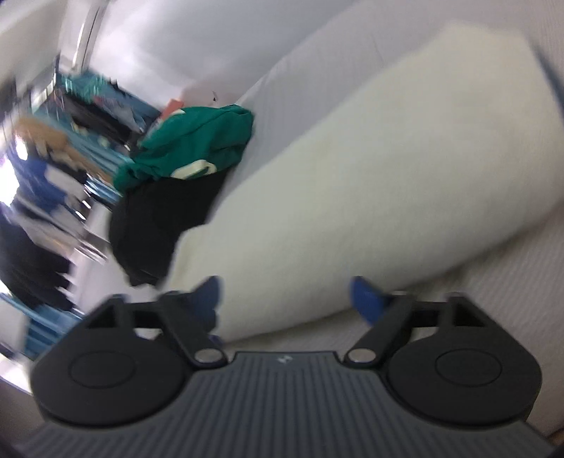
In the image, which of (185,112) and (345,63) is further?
(185,112)

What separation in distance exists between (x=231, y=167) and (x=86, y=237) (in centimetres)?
147.5

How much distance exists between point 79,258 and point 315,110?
1955 mm

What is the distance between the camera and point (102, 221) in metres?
1.476

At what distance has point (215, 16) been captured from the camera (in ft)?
4.421

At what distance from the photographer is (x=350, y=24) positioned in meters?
0.494

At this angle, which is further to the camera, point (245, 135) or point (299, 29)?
point (299, 29)

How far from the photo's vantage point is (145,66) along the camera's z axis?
1663mm

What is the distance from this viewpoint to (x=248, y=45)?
155.3 cm

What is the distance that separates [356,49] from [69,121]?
1937 mm

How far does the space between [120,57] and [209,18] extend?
87.3cm

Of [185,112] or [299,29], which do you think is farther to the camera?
[299,29]

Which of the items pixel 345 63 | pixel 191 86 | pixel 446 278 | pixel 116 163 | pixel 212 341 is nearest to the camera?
pixel 212 341

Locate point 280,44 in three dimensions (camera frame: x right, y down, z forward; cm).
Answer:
(-4.2, -119.6, 154.3)

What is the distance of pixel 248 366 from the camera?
0.053 meters

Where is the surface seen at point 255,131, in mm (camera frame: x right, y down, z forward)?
(-73, -204, 599)

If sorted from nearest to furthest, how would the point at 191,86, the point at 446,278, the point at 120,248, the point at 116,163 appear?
1. the point at 446,278
2. the point at 120,248
3. the point at 116,163
4. the point at 191,86

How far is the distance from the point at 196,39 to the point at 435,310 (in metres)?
2.061

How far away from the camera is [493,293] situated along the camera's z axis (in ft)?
0.408

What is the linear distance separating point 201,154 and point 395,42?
17.64 inches

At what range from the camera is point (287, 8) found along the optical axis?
130.7 cm

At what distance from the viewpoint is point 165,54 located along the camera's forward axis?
1.587m

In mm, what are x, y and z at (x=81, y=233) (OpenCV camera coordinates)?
(-1352, 105, 1351)
